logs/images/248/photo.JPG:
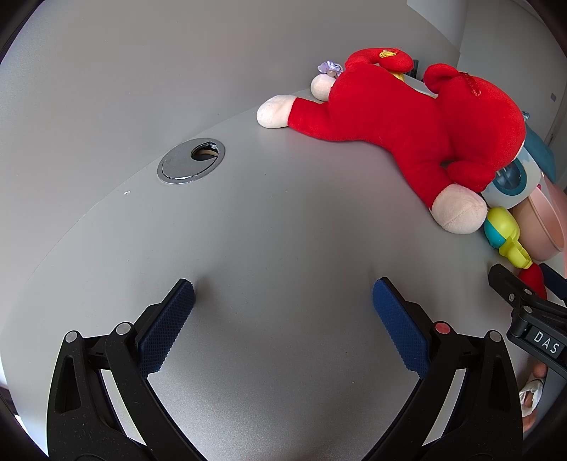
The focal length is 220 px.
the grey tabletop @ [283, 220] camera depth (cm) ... 14.2
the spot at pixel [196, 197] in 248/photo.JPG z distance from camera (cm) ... 15.2
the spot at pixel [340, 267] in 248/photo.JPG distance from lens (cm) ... 12.3
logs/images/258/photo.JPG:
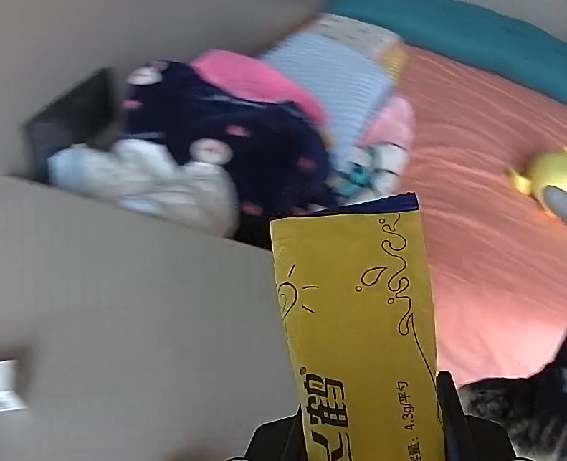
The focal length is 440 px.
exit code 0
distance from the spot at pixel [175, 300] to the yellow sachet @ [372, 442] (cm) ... 27.4
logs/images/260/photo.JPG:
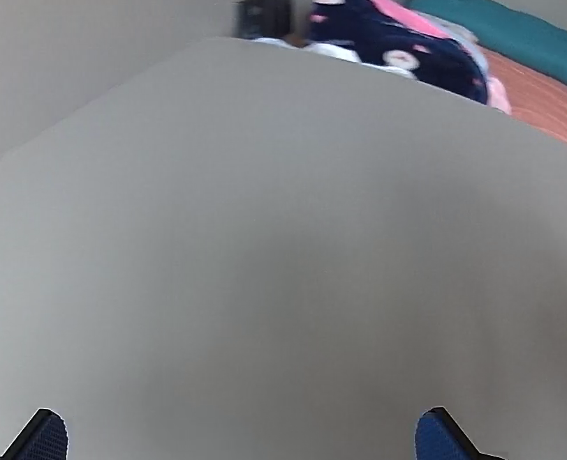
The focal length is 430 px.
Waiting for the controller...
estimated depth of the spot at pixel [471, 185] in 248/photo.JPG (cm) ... 10.5
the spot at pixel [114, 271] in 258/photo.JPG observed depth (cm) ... 35.5
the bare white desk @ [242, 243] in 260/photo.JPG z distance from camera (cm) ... 23.3
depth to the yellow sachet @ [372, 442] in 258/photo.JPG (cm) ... 8.5
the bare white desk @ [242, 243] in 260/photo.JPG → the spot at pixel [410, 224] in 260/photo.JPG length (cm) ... 10.5
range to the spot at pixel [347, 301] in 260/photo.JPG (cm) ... 21.1
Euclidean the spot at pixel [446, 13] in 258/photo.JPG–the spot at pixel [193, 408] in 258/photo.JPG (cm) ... 173.0
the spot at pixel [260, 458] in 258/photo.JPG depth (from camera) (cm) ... 8.2
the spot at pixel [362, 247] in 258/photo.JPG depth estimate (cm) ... 11.2
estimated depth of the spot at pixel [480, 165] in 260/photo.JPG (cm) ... 32.6
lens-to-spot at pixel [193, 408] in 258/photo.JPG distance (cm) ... 27.6
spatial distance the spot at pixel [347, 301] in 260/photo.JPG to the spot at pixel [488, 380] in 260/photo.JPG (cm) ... 8.1
